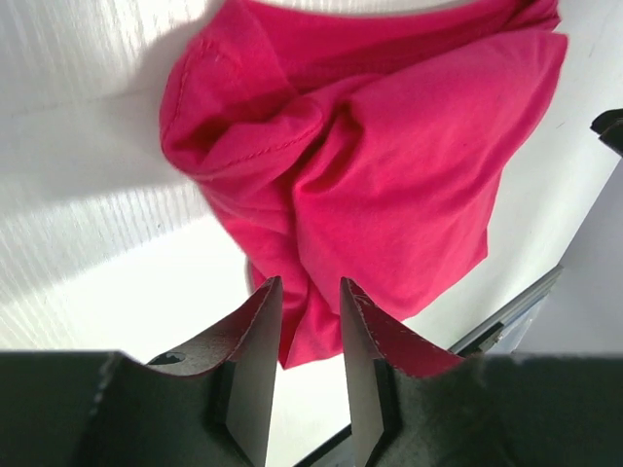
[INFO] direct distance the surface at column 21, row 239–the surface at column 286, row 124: 4 inches
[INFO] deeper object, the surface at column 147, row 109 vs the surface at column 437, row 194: the surface at column 437, row 194
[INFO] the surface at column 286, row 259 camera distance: 8 inches
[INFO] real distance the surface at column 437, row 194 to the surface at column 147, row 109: 6 inches
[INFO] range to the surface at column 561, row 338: 33 inches
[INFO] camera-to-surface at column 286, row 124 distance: 6 inches
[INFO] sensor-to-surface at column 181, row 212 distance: 7 inches
